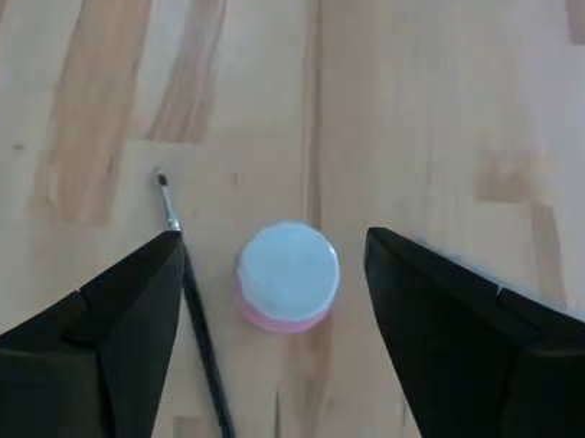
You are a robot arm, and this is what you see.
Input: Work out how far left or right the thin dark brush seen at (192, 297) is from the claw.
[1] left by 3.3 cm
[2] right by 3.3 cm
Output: [1]
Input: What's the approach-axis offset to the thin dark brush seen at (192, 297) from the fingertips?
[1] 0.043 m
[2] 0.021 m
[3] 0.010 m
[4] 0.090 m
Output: [4]
